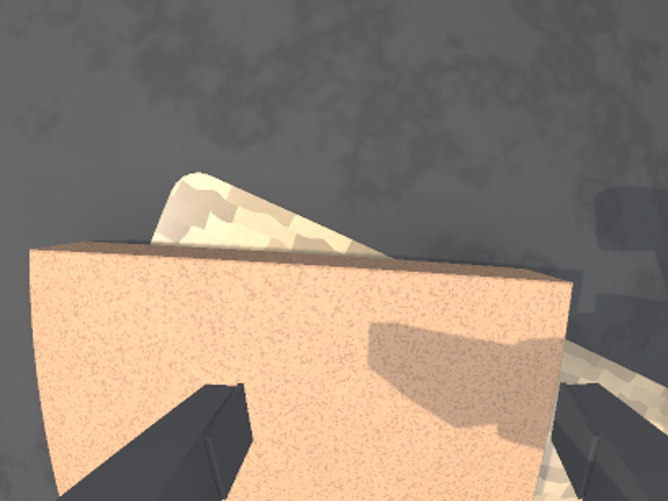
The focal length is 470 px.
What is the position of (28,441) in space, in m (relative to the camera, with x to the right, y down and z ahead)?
(-0.177, 0.102, 0.215)

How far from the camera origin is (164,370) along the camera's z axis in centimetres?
16.5

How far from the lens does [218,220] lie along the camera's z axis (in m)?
0.21

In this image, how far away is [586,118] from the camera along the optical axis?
21.1 cm

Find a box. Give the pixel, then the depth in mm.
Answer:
[328, 377], 167 mm

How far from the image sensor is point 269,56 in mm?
204

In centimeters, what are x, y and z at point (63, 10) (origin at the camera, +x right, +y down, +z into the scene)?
(-14.4, -12.5, 19.8)

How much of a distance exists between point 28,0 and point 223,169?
155 mm

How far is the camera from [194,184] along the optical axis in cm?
20.7

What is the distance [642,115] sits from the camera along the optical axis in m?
0.21

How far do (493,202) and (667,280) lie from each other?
0.12m

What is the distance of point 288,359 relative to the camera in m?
0.17

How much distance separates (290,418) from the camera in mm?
167
